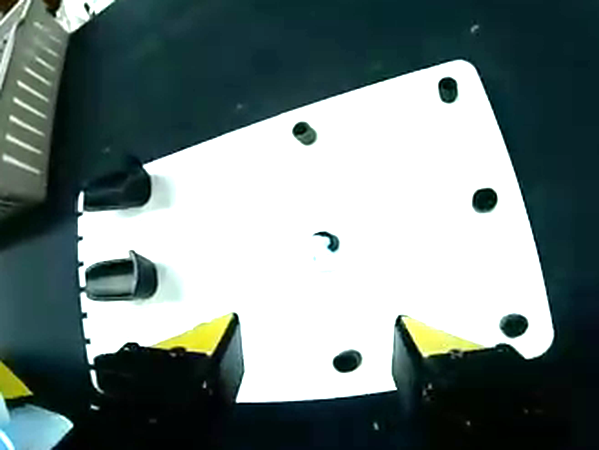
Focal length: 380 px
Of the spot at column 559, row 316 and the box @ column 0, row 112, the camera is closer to the spot at column 559, row 316.
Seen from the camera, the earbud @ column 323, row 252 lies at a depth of 18.3 centimeters.
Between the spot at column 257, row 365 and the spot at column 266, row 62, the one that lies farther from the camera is the spot at column 266, row 62.
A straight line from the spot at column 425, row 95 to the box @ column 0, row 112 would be 35.1 centimeters long.
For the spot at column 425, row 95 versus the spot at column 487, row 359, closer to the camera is the spot at column 487, row 359.
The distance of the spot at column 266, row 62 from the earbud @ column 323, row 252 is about 13.8 centimeters.
